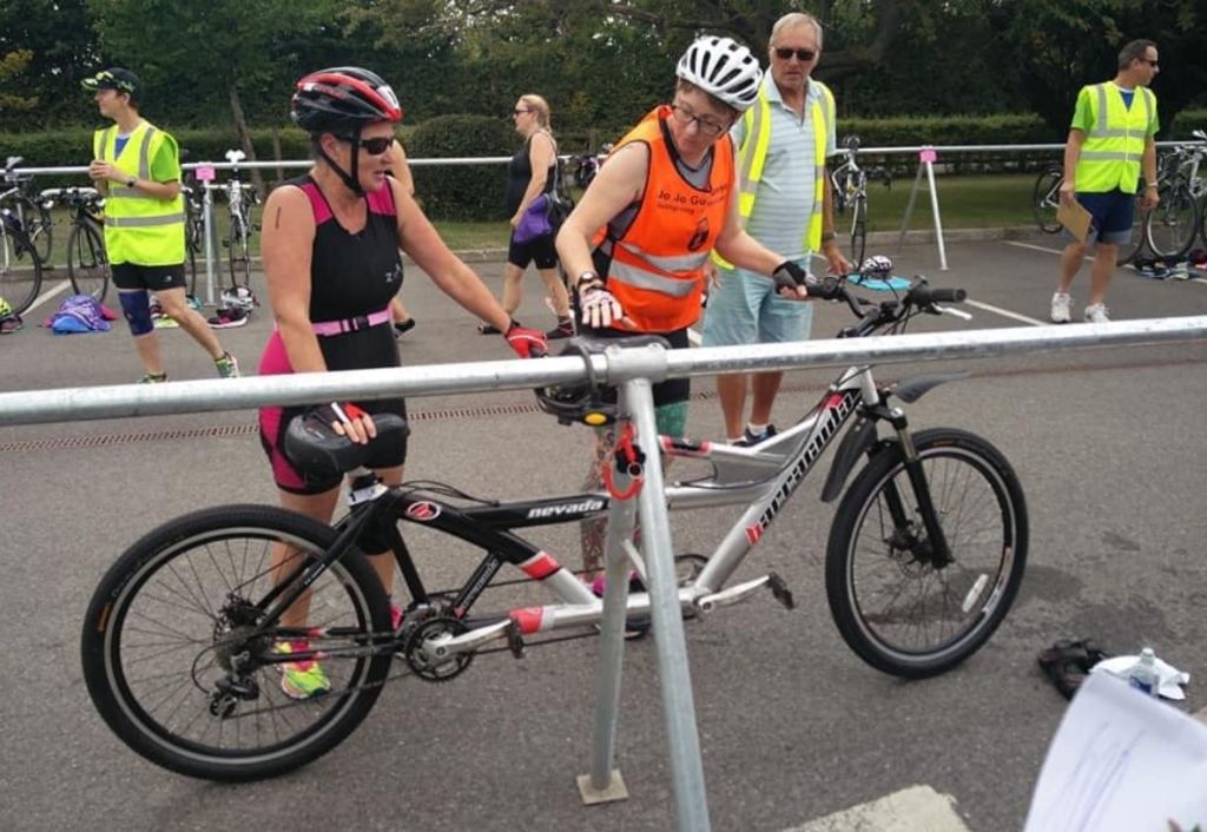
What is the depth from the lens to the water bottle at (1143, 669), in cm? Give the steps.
Opposite edges: (1148, 647), (1148, 694)
Actual size across the line of sight ≈ 9.7 cm
Apparent size = 694 − 647 = 47 px
Focal length ≈ 970 px
Depth = focal length × actual size ÷ apparent size = 970 × 9.7 ÷ 47 = 200.2 cm
